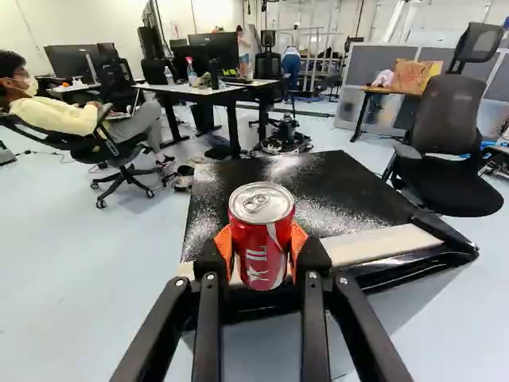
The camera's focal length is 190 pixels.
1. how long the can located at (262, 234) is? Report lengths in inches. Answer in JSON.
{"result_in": 4.5}
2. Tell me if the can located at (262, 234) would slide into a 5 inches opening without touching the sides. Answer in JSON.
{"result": true}
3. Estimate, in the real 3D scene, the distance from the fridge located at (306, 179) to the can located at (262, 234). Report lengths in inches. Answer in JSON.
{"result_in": 14.0}
